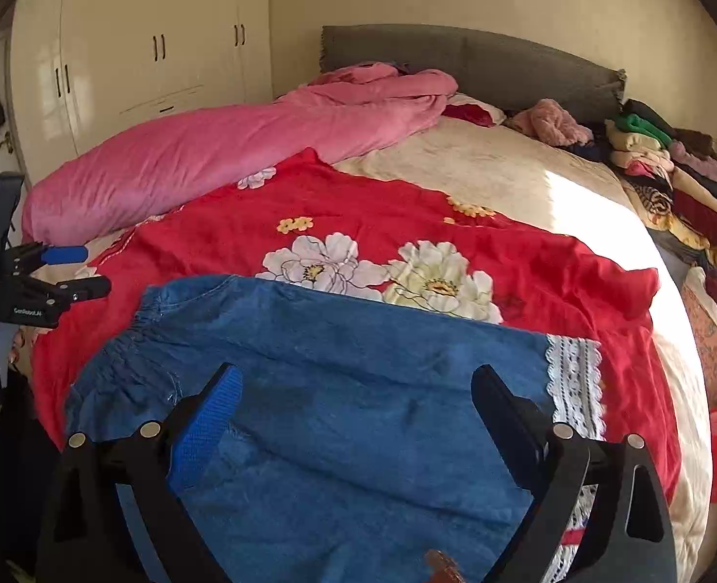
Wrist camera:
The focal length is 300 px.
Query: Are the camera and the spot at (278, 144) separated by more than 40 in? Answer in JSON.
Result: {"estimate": false}
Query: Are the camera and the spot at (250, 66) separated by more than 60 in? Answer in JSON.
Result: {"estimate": true}
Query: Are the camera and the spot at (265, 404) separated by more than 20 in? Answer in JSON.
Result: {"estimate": false}
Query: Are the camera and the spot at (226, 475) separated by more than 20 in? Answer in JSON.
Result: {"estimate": false}
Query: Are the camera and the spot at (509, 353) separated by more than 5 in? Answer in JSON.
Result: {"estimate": true}
